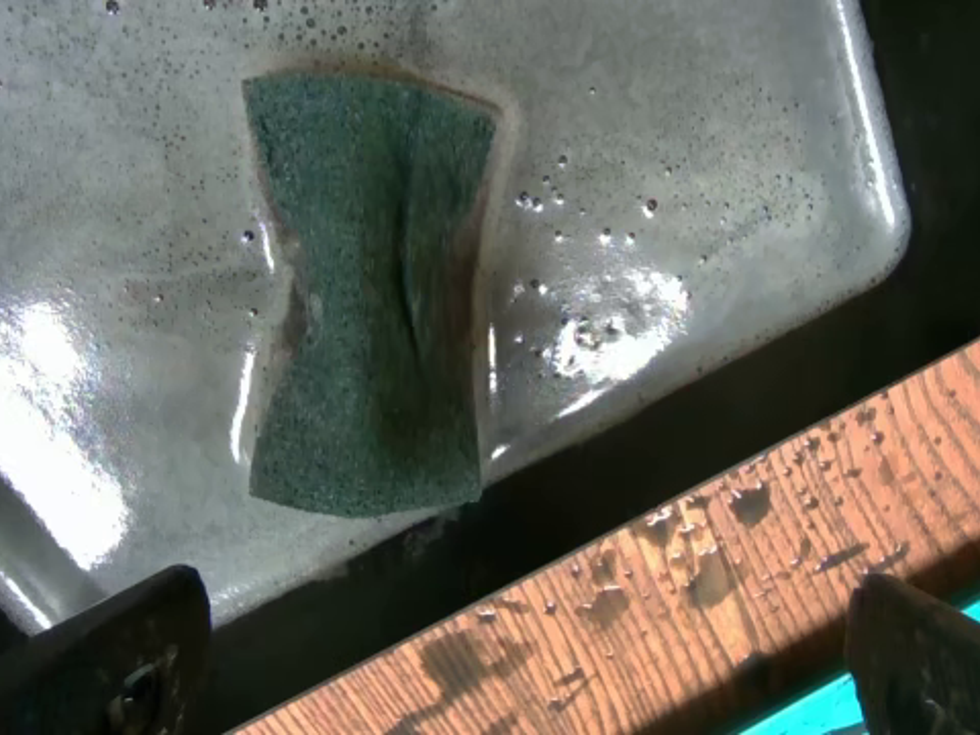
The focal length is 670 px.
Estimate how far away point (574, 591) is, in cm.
20.2
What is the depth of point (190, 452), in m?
0.162
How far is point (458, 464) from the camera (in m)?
0.153
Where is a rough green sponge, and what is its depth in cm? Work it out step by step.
Location: (370, 288)
Endpoints: (369, 72), (369, 517)
Apparent span = 517 - 72 = 445 px
Physical span ≈ 9.1 cm
Distance = focal length * physical span / apparent span = 670 * 9.1 / 445 = 13.7 cm
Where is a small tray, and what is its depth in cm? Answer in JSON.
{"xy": [731, 164], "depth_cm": 16.8}
